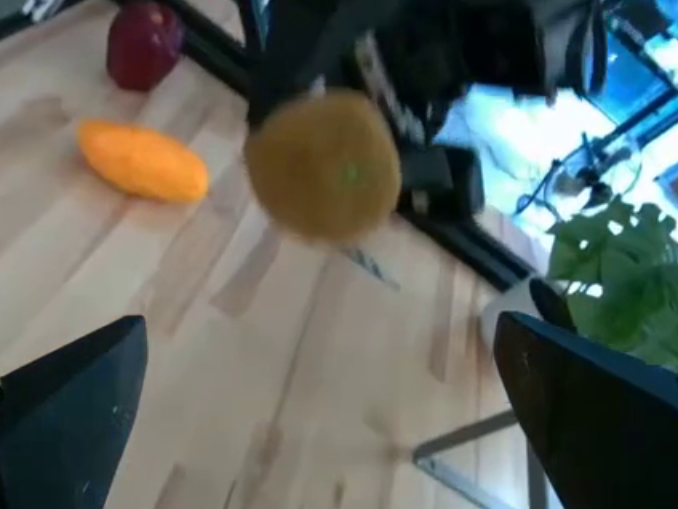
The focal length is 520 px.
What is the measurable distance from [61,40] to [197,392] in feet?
1.222

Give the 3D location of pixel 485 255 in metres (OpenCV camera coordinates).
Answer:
(0.190, 0.001, 0.710)

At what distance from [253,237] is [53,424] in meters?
0.432

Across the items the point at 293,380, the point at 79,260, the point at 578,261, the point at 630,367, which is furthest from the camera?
the point at 578,261

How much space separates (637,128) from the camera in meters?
3.575

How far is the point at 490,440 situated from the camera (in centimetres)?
53.8

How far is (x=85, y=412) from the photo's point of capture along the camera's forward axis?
7.7cm

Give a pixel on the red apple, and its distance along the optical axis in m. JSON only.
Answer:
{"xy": [144, 47], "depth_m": 0.461}

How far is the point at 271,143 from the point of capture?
179 millimetres

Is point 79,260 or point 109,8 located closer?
point 79,260

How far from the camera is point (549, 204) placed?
3.149 meters

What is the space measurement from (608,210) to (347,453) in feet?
1.068

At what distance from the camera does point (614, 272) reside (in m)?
0.478

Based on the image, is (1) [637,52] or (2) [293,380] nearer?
(2) [293,380]

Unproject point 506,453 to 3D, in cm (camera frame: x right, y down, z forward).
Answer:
(16.6, 20.0, 54.2)

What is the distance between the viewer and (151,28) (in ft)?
1.505

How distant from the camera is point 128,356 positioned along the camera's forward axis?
0.093 m

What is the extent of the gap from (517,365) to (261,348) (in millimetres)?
347
